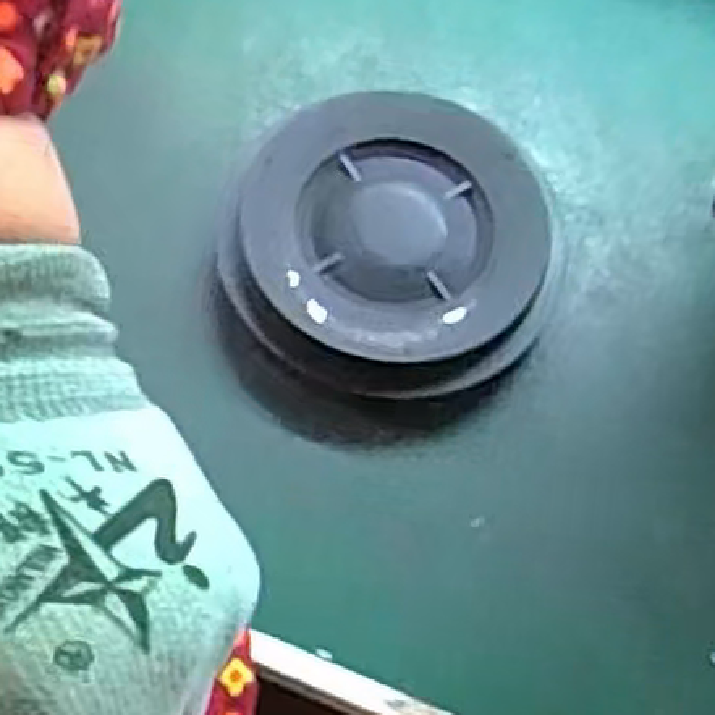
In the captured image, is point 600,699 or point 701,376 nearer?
point 600,699

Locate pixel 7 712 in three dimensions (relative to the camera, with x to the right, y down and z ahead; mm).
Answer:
(-53, 54, 181)

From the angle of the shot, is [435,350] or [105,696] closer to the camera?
[105,696]

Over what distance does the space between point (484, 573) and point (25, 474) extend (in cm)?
23.4

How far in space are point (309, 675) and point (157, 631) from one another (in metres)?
0.200

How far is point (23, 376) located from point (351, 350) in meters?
0.202

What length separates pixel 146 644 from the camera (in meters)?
0.195

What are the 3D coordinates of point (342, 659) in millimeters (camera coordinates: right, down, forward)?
(-5, 96, 390)

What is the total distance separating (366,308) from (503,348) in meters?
0.049

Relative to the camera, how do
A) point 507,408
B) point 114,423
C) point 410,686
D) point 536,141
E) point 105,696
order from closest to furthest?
point 105,696
point 114,423
point 410,686
point 507,408
point 536,141

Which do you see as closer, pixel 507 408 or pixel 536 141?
pixel 507 408

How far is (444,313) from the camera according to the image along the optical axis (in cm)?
42.0

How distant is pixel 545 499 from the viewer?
421 millimetres

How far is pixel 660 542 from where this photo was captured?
419mm

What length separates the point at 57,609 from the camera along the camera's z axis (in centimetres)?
18.8

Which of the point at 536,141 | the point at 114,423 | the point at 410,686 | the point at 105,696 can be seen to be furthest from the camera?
the point at 536,141

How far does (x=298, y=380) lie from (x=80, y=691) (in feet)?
0.787

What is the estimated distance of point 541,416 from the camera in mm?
432

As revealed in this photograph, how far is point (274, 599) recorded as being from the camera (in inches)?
15.64

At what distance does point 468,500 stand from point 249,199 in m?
0.130

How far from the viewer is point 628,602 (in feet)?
1.339

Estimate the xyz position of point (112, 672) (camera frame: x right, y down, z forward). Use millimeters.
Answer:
(-38, 49, 189)

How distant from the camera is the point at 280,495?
0.411m
